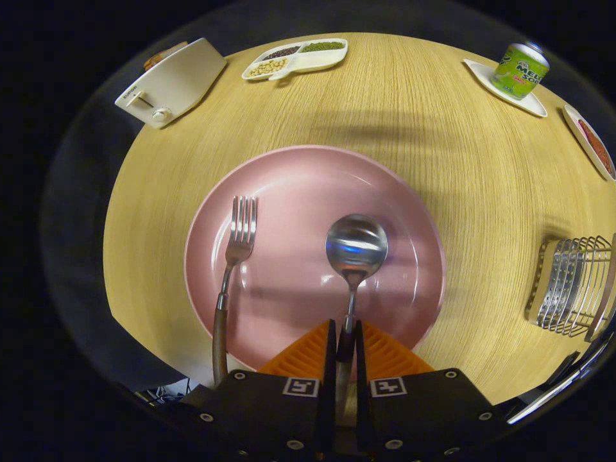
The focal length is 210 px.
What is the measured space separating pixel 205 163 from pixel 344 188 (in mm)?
173

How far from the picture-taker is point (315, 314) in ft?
0.533

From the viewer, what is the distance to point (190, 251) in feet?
0.547

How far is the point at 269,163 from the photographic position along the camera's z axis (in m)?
0.163

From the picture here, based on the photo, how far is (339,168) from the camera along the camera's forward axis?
0.159 meters

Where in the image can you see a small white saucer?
(534,102)

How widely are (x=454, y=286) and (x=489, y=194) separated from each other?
0.106 meters

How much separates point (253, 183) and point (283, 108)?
124 millimetres

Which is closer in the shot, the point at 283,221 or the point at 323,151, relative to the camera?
the point at 323,151

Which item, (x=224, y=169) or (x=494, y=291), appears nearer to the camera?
(x=494, y=291)

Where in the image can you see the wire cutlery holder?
(579, 285)

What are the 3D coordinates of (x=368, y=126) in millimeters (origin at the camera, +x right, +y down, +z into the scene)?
(55, -120, 179)

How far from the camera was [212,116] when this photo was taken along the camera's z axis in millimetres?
239

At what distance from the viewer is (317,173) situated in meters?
0.169

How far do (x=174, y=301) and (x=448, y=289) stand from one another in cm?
30.0

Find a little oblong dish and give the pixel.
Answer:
(591, 147)

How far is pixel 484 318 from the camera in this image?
12.4 cm

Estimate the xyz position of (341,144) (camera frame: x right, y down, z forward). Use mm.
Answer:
(28, -95, 183)

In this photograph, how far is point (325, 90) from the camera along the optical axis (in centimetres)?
20.0

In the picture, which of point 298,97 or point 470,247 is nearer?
point 470,247
